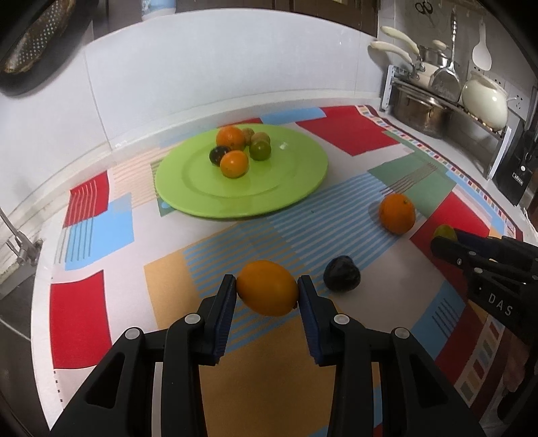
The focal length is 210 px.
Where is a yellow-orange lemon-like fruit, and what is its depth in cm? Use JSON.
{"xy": [267, 287], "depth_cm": 10.4}
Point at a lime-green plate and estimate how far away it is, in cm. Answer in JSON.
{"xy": [293, 175], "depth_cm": 23.7}
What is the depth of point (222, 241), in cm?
18.6
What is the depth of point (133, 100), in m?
0.233
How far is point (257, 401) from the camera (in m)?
0.097
